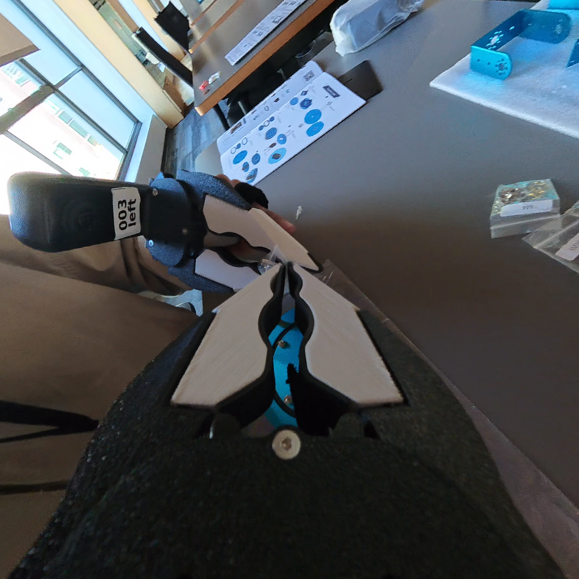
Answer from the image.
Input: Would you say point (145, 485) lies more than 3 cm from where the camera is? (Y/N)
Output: Y.
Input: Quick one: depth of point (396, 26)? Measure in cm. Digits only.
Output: 45.6
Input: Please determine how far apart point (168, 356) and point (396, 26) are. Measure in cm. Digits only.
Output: 68.3
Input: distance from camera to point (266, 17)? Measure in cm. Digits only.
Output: 100.4
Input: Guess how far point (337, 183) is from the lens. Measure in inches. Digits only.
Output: 13.5
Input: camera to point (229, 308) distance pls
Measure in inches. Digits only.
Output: 3.8
